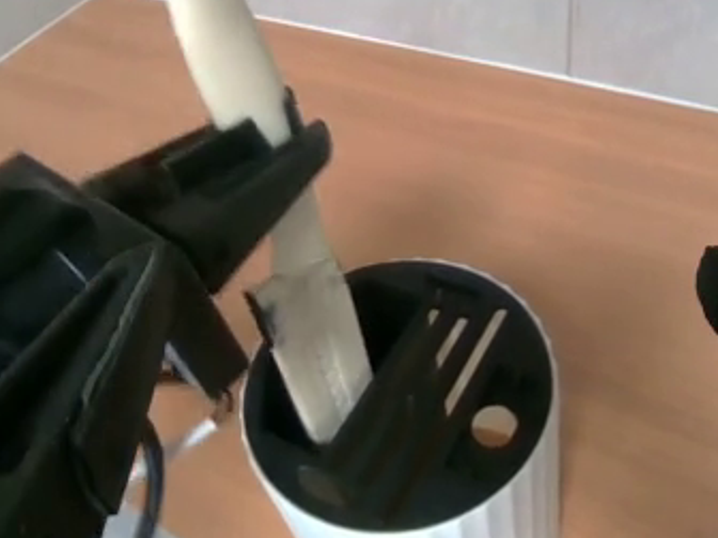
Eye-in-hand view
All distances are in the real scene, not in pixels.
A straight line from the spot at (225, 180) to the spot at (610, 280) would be forty-one centimetres long.
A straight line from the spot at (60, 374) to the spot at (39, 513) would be two centimetres long.
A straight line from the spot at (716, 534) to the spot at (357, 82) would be sixty-three centimetres long.
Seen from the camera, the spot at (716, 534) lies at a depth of forty-two centimetres.
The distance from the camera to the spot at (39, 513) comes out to eight centimetres.
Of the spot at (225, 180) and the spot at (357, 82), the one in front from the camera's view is the spot at (225, 180).
